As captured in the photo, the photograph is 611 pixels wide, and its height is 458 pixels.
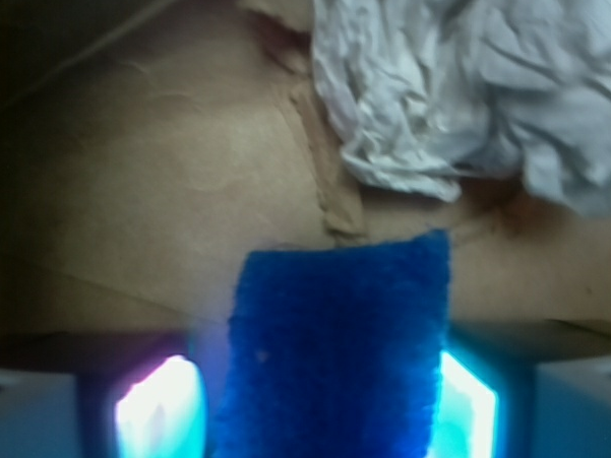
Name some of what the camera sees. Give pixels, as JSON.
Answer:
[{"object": "blue sponge", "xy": [339, 354]}]

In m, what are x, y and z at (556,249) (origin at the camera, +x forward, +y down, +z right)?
(0.068, 0.004, 0.052)

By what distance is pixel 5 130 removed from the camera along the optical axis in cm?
5.8

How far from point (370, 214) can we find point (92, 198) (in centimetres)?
5.2

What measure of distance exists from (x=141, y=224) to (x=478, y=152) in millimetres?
57

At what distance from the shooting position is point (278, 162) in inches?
2.43

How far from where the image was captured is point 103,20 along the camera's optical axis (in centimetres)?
5.9

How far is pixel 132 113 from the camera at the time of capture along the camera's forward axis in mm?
61

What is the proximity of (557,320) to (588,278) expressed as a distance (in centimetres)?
1.2

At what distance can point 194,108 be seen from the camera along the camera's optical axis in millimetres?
61

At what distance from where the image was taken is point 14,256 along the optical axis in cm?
6.0

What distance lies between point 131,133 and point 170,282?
0.029m

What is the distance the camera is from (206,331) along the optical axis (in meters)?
0.061

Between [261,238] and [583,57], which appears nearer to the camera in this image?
[583,57]

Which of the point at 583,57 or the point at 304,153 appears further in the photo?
the point at 304,153

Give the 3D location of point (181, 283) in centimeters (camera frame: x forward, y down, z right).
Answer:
(6.1, 1.0, -2.3)

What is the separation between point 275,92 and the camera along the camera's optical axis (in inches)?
2.40
